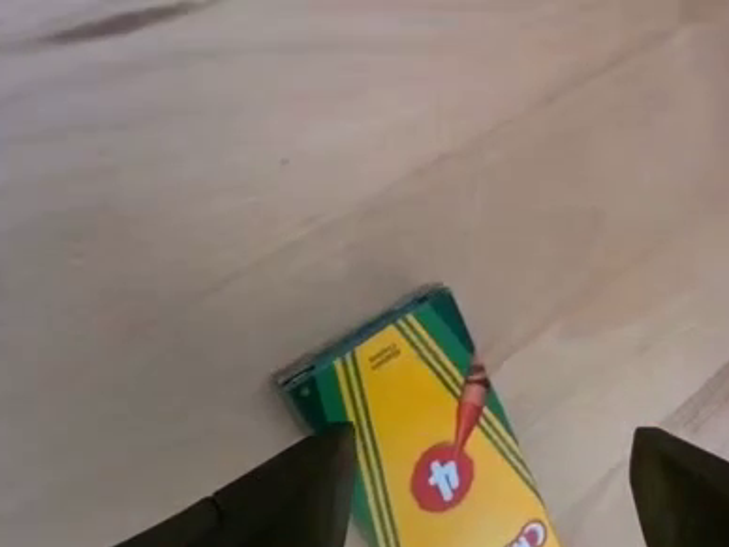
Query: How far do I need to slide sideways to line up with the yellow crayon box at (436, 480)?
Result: 0.4 in to the left
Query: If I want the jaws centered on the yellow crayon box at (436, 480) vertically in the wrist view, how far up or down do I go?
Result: 0.6 in down
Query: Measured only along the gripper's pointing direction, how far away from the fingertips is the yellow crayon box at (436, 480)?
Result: 0.6 in
